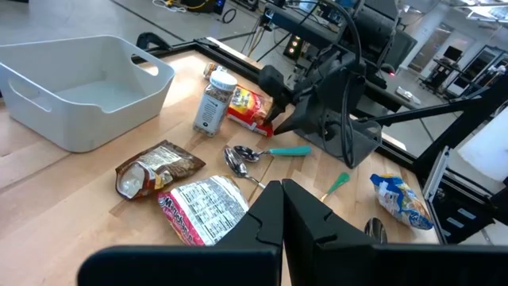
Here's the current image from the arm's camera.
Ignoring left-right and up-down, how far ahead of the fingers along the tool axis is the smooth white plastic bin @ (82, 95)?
31.2 centimeters
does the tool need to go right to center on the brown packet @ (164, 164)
no
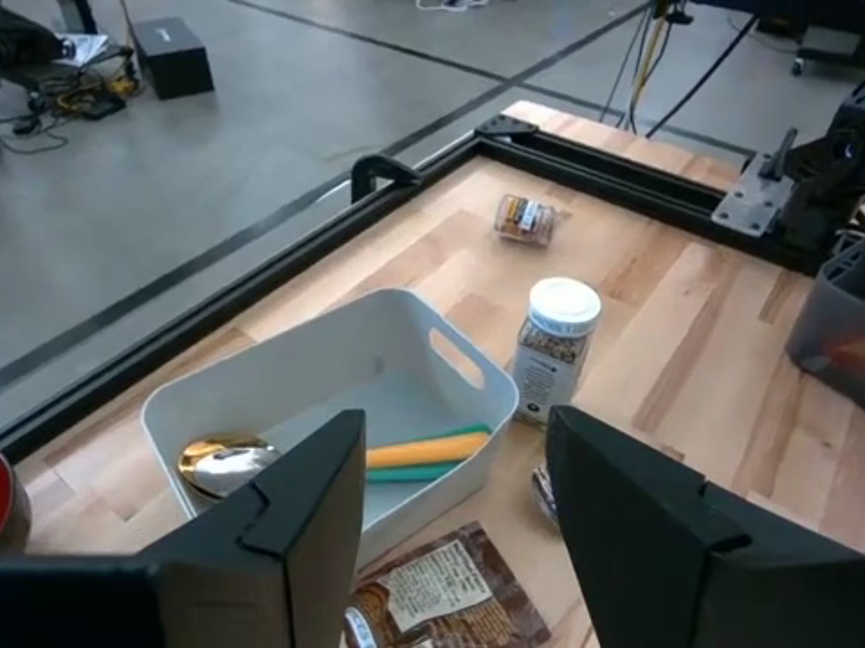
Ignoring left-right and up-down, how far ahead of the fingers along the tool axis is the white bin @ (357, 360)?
30.6 centimeters
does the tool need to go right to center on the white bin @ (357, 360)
no
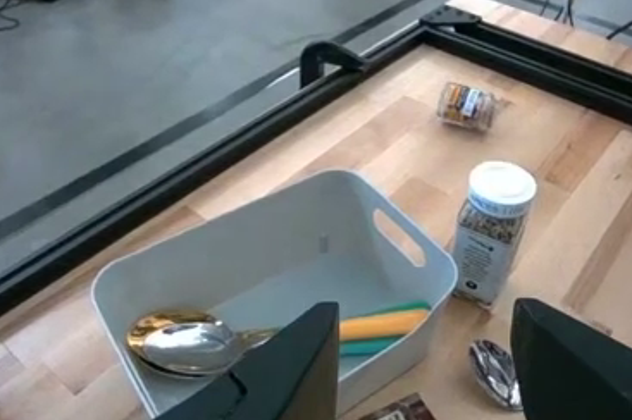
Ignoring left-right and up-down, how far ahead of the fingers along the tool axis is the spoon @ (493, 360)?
22.3 centimeters
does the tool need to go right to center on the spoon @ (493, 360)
yes
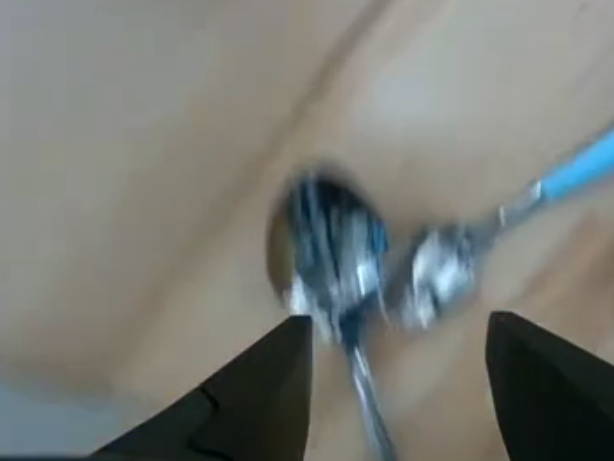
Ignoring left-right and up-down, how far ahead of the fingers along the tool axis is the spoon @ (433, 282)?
7.2 centimeters
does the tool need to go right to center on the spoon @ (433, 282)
yes
